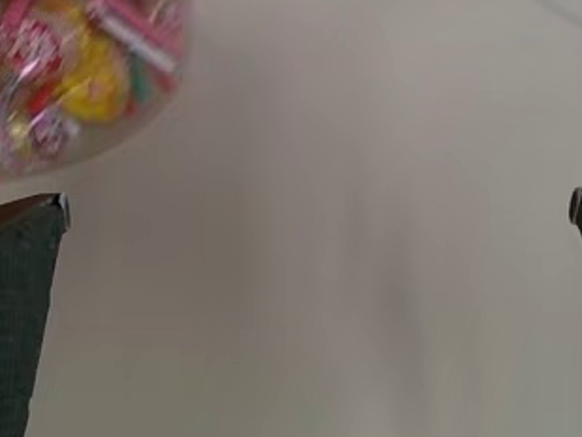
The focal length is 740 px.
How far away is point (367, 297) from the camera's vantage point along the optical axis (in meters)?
0.182

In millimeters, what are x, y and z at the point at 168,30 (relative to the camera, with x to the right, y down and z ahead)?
(-33, -51, 197)

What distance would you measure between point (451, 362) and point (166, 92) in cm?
10.8

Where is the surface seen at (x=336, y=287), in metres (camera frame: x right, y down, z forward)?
(0.011, 0.017, 0.182)

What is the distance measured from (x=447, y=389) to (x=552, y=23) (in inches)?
6.91

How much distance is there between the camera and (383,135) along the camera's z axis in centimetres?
22.1

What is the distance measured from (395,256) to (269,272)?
0.033 meters

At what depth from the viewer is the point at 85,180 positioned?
0.201 metres

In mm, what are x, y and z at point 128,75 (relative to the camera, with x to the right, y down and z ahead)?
(-43, -38, 193)

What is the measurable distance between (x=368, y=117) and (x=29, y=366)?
156 mm

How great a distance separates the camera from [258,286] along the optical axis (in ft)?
0.592

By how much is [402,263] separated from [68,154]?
92 millimetres

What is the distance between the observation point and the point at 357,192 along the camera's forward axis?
0.204 m

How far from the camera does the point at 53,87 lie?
18.1 centimetres

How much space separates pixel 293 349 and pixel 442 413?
0.035 meters

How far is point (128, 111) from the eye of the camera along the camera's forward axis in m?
0.200

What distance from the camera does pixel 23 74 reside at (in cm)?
17.5

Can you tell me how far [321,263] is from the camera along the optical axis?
18.7 cm
